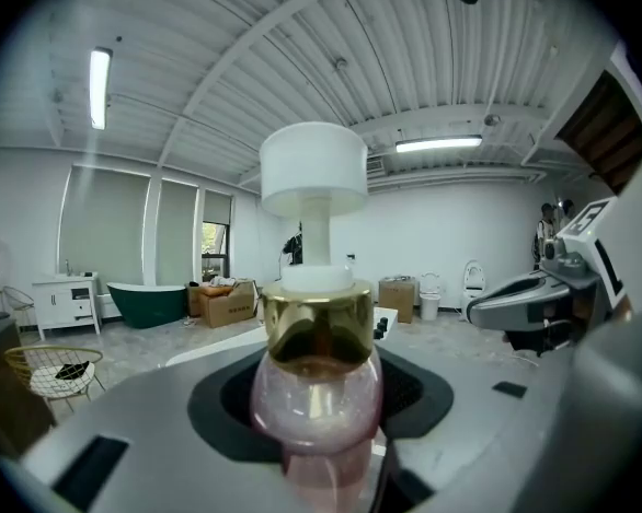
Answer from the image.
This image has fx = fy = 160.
(1) What's the z-distance of the spot at pixel column 425, row 258 from the camera, in feet? Just the number.
Solution: 9.2
(2) Please estimate how far the spot at pixel column 373, row 209 lies from the spot at pixel column 469, row 253. (Unit: feet) Just the number.
Solution: 6.7
(3) how far the spot at pixel column 440, row 267 from the spot at pixel column 251, row 327
(Unit: feet) Just the number.
Solution: 11.0
(4) Camera distance of the spot at pixel column 373, row 209, in feet? Just the number.
Solution: 10.9
